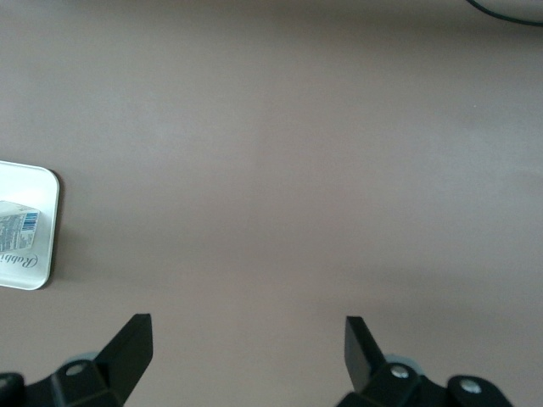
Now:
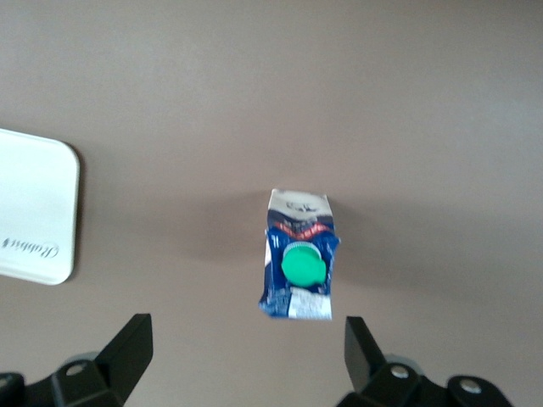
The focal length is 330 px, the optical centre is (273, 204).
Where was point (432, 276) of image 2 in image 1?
[349, 265]
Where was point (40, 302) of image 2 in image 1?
[17, 310]
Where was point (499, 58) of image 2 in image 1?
[374, 93]
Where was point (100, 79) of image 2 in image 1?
[79, 120]
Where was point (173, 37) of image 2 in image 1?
[135, 88]
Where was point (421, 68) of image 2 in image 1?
[319, 102]
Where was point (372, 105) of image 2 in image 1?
[286, 131]
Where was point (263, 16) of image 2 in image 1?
[201, 71]
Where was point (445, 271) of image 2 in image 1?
[358, 260]
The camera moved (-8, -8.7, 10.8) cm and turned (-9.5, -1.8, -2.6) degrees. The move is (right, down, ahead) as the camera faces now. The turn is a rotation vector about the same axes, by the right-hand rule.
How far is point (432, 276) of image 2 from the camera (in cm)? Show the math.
Match in image 1: (349, 265)
Lens distortion: small
Without the rotation = (349, 265) rotated by (9.5, 1.8, 2.6) degrees = (357, 213)
Parallax in x = 357 - 432 = -75 px
Pixels from centre = 357 - 273 = 84 px
Depth = (focal length * move right - pixels from centre * move ahead) / parallax = (330 * (-8) - 84 * 10.8) / (-75) = (-2640 - 907.2) / (-75) = -3547.2 / (-75) = 47.3 cm
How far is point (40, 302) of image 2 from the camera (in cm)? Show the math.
Match in image 1: (17, 310)
Lens distortion: small
Without the rotation = (17, 310) rotated by (9.5, 1.8, 2.6) degrees = (39, 240)
Parallax in y = 240 - 302 = -62 px
Pixels from centre = 240 - 204 = 36 px
Depth = (focal length * move down - pixels from centre * move ahead) / parallax = (330 * (-8.7) - 36 * 10.8) / (-62) = (-2871 - 388.8) / (-62) = -3259.8 / (-62) = 52.6 cm
